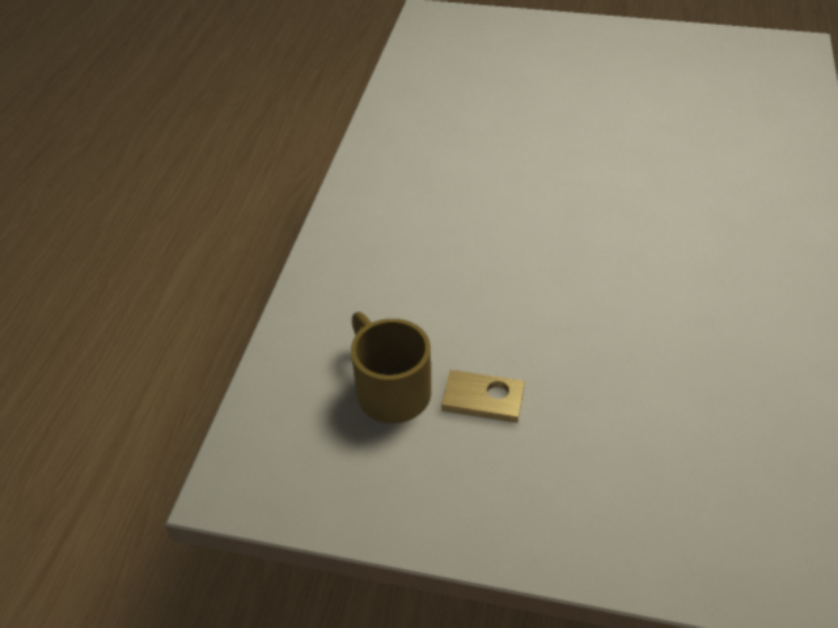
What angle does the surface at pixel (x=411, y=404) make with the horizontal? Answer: 89°.
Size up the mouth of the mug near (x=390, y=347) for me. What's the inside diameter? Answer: 6.2 cm.
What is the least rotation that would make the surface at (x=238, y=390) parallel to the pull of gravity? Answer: 90°.
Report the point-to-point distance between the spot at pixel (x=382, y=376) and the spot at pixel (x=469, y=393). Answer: 9.7 cm.
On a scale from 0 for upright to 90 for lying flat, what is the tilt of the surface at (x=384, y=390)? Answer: 0°.
